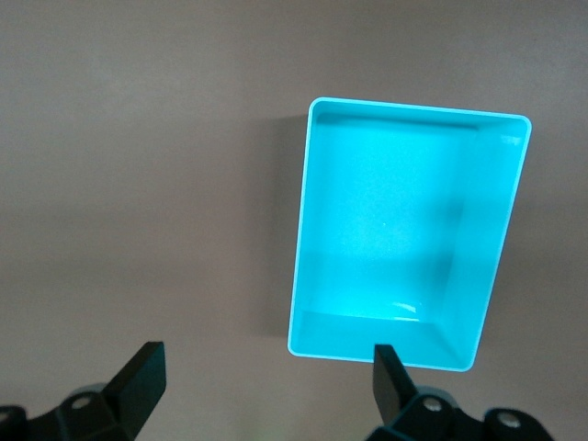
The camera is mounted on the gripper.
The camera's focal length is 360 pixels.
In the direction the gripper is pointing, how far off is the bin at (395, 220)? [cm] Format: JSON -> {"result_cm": 31.0}
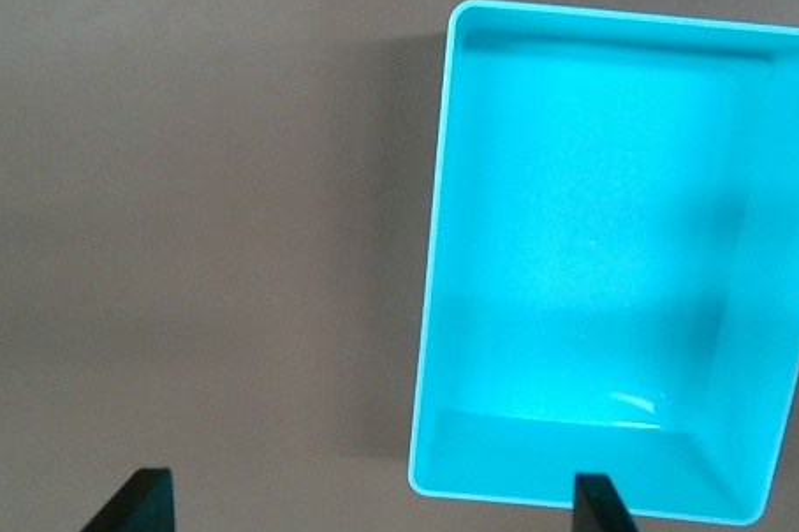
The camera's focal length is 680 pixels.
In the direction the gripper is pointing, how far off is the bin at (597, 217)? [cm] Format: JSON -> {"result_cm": 29.6}
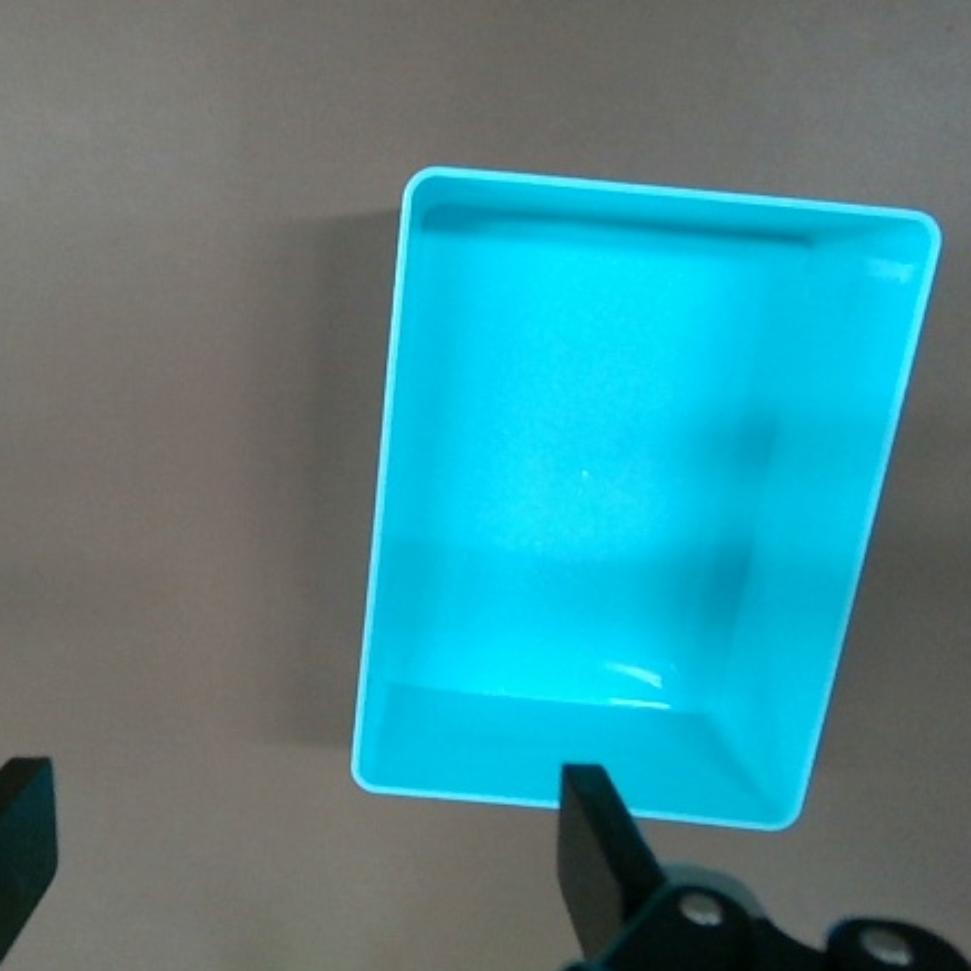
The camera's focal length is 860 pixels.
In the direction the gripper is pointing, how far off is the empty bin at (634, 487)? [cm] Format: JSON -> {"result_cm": 31.1}
